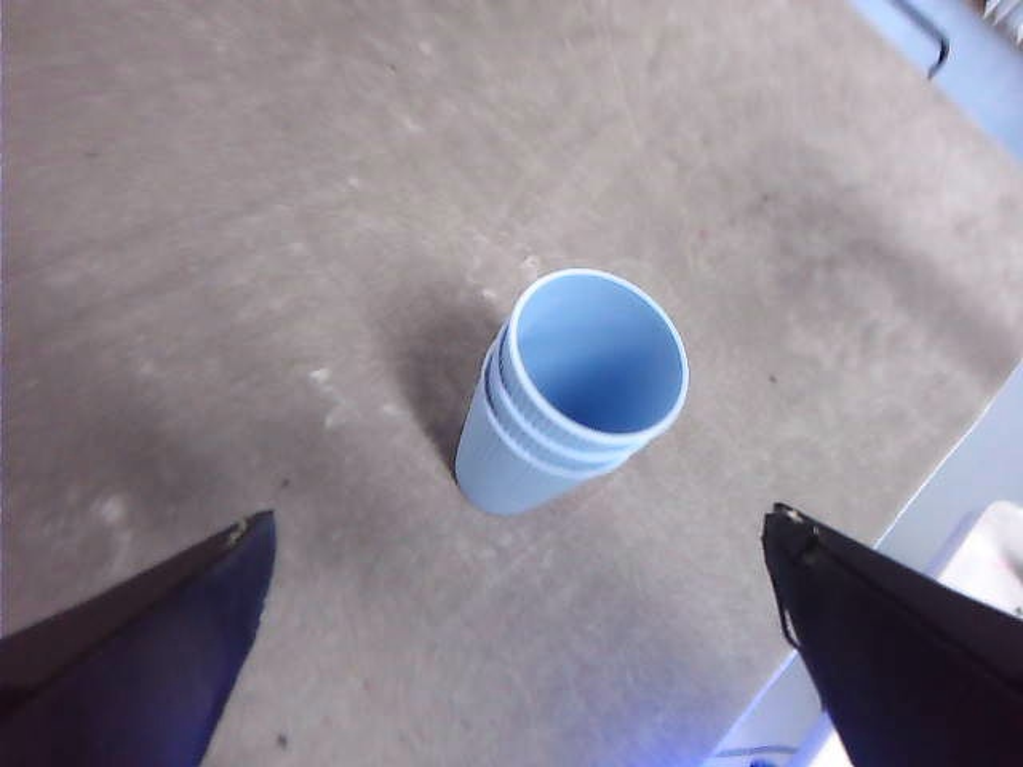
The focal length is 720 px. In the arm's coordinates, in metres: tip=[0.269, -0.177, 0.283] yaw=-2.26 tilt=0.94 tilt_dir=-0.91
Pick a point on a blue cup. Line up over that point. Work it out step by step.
Blue cup: at (584, 376)
Spot straight below the gripper: (364, 734)
Error right in the picture ≈ 0.088 m
Error up in the picture ≈ 0.166 m
Picture right, in the arm's axes = (cos(yaw), sin(yaw)) = (cos(-2.26), sin(-2.26)) = (-0.636, -0.772)
Picture up, in the arm's axes = (-sin(yaw), cos(yaw)) = (0.772, -0.636)
Move = error right × picture right + error up × picture up = 0.088 × (-0.636, -0.772) + 0.166 × (0.772, -0.636) = (0.072, -0.174) m
New position = tip + move = (0.269, -0.177) + (0.072, -0.174) = (0.341, -0.351) m
Length of the move = √(0.072² + (-0.174)²) = 0.188 m
Lined up before moving (within 0.02 m)? 0.188 ≥ 0.02, so no
